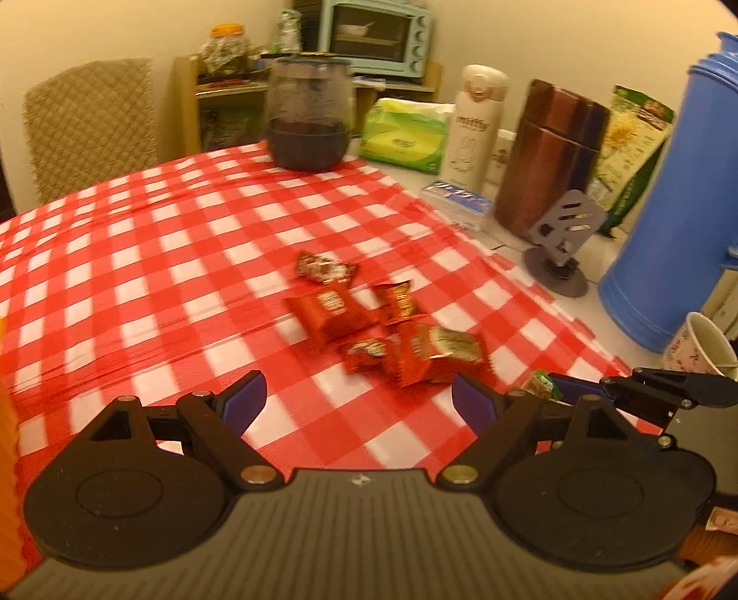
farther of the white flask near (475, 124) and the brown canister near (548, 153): the white flask
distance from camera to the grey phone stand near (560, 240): 30.7 centimeters
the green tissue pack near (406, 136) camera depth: 49.9 centimeters
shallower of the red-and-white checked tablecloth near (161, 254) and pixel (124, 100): the red-and-white checked tablecloth near (161, 254)
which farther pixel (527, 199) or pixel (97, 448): pixel (527, 199)
